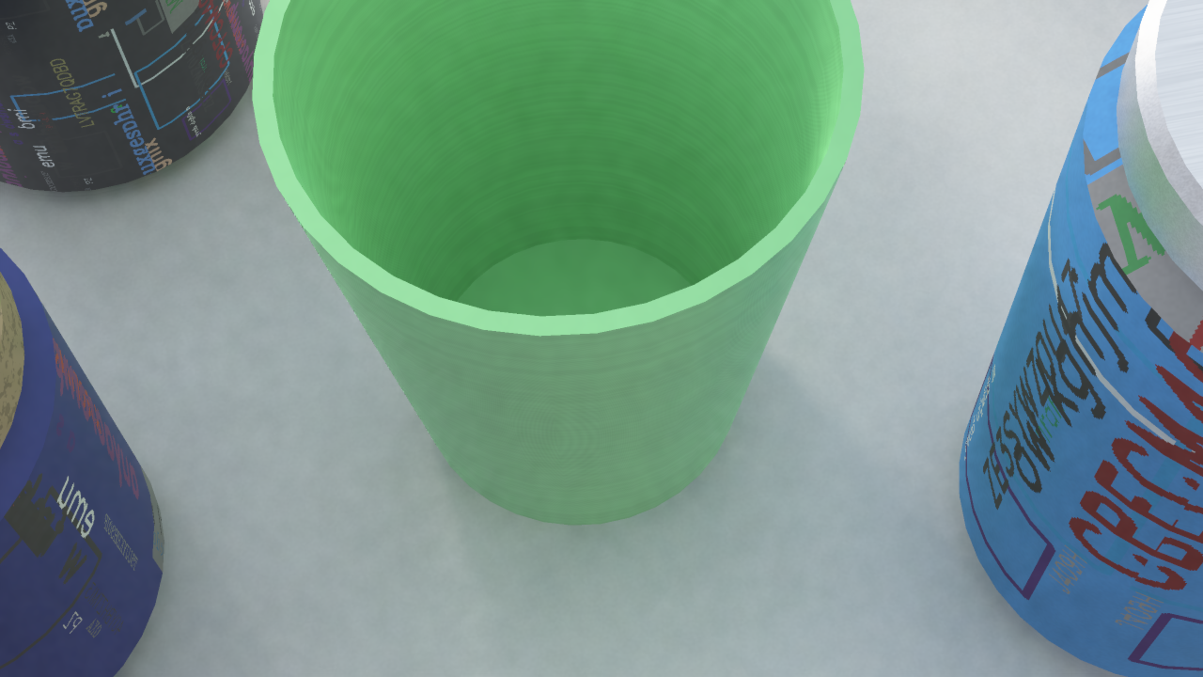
Question: What's the camera depth reading for the cup at <563, 215>? I need it in millimetres. Roughly is fine.
Answer: 387 mm

Question: Which one is deeper in the image, the spot at <400, 357> or the spot at <194, 267>?
Answer: The spot at <194, 267>

Question: What distance separates the spot at <1107, 327> from the camera? I need it in millimetres. Roughly is fine.
Answer: 266 mm

Question: How far is the spot at <601, 298> from where the picture was taken? I need it in millimetres. Roughly is fine.
Answer: 387 mm

Question: Identify whichever of the spot at <5, 124> and the spot at <572, 376> lies farther from the camera.
Answer: The spot at <5, 124>

Question: I'd like the distance from the camera to the spot at <155, 510>. I need it in millimetres. Roughly is fine.
Answer: 362 mm

